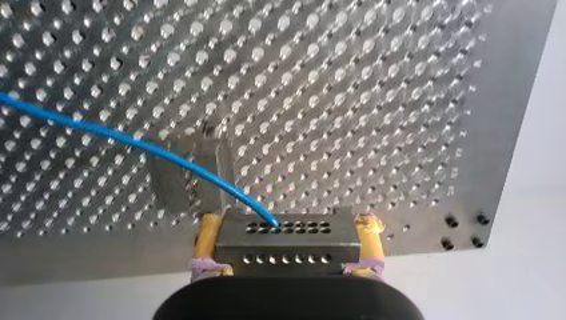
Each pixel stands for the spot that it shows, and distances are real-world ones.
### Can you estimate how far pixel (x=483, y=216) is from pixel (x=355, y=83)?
191 millimeters

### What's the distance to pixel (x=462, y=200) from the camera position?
374 millimeters

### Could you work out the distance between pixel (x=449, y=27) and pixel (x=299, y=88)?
114 millimeters

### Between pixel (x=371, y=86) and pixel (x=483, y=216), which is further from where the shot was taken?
Pixel (x=483, y=216)

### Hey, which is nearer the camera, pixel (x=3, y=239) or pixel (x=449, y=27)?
Pixel (x=449, y=27)

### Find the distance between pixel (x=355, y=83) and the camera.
309 millimeters

